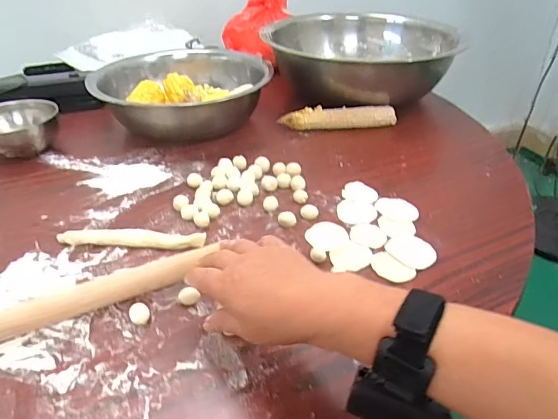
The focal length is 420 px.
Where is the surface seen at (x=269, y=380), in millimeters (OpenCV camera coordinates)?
(-8, 149, 368)

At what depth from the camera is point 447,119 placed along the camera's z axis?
89.7 cm

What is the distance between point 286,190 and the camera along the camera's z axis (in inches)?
24.14

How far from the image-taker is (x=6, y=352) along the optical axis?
1.300ft

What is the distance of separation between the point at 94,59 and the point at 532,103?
2.315m

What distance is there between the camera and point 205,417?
1.121 ft

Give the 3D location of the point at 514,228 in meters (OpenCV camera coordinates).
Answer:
(0.304, 0.024, 0.530)

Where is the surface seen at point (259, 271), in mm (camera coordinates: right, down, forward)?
(-15, 47, 322)

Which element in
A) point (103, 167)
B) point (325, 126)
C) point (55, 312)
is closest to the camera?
point (55, 312)

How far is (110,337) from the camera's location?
408 millimetres

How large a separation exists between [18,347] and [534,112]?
2.688 meters

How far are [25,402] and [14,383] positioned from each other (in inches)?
0.98

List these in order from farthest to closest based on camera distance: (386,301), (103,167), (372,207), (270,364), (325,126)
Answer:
(325,126)
(103,167)
(372,207)
(270,364)
(386,301)

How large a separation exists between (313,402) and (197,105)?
54.1 centimetres

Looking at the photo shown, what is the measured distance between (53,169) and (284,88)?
1.586ft

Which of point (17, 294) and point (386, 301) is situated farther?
point (17, 294)

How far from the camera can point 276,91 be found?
913 mm

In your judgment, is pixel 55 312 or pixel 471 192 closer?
pixel 55 312

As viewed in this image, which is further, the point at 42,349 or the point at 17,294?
the point at 17,294

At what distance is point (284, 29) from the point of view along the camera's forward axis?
98.8 cm

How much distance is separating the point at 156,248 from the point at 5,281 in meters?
0.163

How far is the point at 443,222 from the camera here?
1.811 feet

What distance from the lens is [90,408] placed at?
0.350 metres
